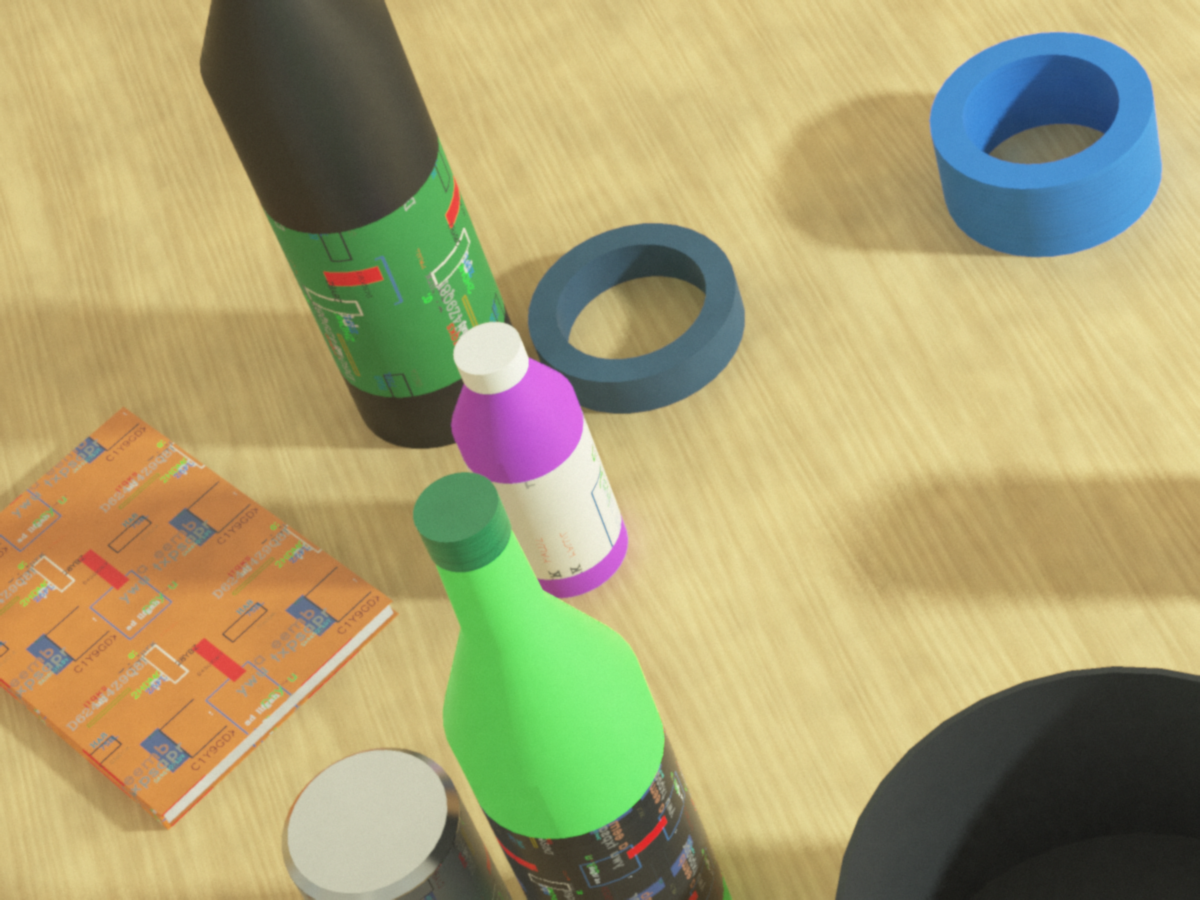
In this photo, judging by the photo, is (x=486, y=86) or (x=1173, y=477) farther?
(x=486, y=86)

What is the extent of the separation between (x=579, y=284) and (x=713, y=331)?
0.088 metres

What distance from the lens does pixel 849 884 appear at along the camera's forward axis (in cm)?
102.3

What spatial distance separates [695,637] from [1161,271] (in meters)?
0.292

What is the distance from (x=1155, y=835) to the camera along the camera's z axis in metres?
1.126

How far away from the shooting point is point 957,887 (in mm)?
1118

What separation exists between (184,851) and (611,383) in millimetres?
300

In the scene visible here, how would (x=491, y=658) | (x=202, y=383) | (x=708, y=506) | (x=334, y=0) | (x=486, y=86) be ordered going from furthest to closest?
(x=486, y=86), (x=202, y=383), (x=708, y=506), (x=334, y=0), (x=491, y=658)

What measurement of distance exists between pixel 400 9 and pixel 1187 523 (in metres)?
0.595

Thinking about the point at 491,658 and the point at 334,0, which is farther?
the point at 334,0

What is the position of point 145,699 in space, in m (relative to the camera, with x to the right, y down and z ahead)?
(-0.212, 0.117, 1.291)

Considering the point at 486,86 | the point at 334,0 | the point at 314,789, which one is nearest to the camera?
the point at 314,789

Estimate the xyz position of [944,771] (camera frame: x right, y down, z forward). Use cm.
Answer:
(13.3, 12.4, 106.6)

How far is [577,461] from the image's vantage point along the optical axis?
48.39 inches

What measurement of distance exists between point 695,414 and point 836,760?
0.217 meters

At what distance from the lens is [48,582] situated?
4.441ft

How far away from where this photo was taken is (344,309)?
129.2 cm

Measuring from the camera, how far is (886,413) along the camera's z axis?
1.309 m

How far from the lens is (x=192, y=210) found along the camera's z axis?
4.989 feet

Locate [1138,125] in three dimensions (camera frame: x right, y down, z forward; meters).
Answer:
(0.258, -0.155, 1.322)

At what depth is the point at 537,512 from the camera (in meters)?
1.236

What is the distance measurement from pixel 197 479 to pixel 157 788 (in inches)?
7.18
